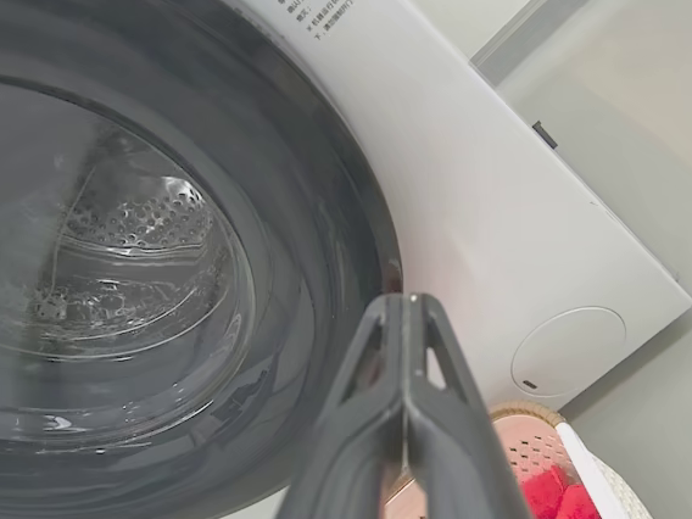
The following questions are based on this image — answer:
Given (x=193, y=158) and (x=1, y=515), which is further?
(x=1, y=515)

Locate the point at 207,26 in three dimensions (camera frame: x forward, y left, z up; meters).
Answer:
(0.328, 0.070, 0.120)

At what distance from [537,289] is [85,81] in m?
0.350

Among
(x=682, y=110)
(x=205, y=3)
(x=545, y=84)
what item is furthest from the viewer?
(x=545, y=84)

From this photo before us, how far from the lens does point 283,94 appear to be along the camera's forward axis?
349 mm

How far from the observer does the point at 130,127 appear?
377 mm

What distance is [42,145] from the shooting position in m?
0.417

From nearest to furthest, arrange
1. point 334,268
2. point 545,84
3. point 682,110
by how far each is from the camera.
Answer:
point 334,268, point 682,110, point 545,84

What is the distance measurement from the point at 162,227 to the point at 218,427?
0.540 ft

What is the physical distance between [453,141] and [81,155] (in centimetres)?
24.8

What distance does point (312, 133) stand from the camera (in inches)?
14.30

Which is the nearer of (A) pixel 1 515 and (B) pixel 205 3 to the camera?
(B) pixel 205 3

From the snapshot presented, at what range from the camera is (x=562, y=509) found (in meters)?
0.465

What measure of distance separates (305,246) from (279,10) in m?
0.145

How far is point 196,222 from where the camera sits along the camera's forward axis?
1.509 ft

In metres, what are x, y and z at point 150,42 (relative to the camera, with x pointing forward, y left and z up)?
(0.333, 0.100, 0.113)

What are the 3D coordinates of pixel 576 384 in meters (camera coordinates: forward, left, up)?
(0.556, -0.226, -0.122)

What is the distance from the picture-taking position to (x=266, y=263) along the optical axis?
0.429 meters

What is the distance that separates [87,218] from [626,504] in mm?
431

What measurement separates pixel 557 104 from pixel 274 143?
0.677 m

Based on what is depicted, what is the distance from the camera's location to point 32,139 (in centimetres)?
41.2

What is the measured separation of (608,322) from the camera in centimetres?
51.6

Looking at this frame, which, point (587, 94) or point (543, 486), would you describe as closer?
point (543, 486)
